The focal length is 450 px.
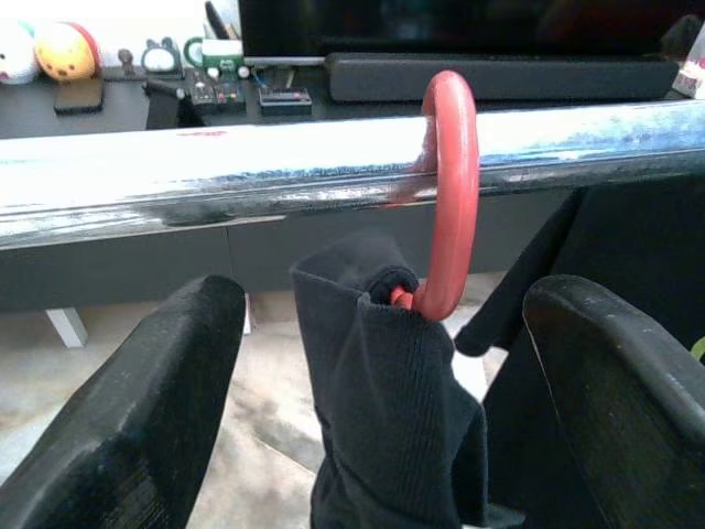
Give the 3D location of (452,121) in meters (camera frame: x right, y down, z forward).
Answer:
(0.017, -0.025, 0.080)

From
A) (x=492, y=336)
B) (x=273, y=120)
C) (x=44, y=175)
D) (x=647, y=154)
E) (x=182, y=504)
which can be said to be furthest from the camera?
(x=273, y=120)

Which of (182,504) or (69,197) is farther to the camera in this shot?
(69,197)

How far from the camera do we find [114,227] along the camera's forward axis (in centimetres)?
11.1

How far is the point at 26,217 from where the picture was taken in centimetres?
10.5

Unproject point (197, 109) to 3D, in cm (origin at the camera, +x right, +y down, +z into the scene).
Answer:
(-28.5, -27.3, 79.3)

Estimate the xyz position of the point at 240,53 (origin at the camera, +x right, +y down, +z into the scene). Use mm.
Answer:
(-241, -432, 917)

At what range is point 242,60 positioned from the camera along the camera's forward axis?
2.927 ft

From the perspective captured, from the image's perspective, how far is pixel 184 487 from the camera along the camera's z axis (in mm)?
67

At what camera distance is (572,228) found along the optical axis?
0.40 m

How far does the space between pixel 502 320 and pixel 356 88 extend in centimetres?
55.1

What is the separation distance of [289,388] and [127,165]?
931mm

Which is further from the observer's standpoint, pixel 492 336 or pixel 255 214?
pixel 492 336

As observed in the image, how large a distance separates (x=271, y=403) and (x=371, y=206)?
2.985 feet

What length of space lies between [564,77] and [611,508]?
991 millimetres

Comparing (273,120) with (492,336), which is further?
(273,120)

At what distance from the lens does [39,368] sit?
3.202 feet

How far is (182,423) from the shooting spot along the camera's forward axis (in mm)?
66

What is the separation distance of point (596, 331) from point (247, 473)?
0.91 metres

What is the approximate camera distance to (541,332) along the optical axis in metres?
0.09

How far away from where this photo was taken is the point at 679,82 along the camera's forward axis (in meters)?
1.06

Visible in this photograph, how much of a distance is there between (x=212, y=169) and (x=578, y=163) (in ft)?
0.33

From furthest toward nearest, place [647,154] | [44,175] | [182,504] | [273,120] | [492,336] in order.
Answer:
[273,120] > [492,336] > [647,154] > [44,175] > [182,504]
